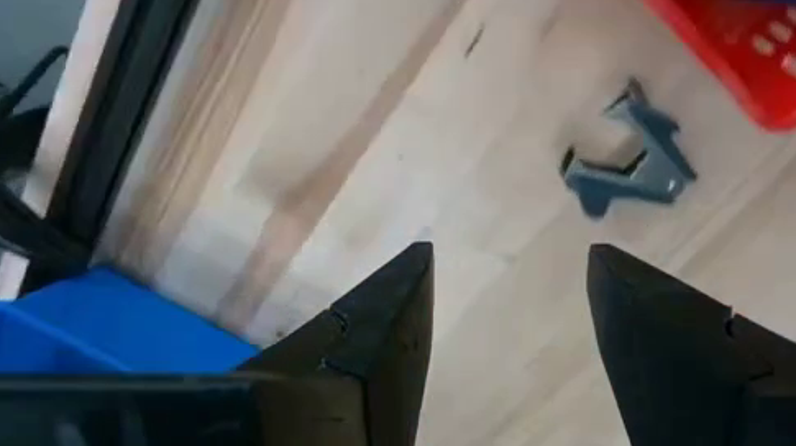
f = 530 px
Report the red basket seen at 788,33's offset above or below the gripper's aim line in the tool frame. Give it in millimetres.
It's 44 mm up in the gripper's frame.
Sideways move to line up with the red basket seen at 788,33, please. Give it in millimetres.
That's 89 mm right.
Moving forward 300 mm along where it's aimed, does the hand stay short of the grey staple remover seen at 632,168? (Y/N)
N
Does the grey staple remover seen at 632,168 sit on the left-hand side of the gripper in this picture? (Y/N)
N
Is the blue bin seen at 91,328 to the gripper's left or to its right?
Left, no doubt.
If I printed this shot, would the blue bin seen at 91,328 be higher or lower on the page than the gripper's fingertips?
The blue bin seen at 91,328 is lower in the shot.
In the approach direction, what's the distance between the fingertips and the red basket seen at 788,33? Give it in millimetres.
That'd be 71 mm.
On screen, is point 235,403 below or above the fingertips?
In the image, point 235,403 is below the fingertips.
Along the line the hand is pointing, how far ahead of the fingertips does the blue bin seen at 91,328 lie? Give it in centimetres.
Approx. 13.0 cm.
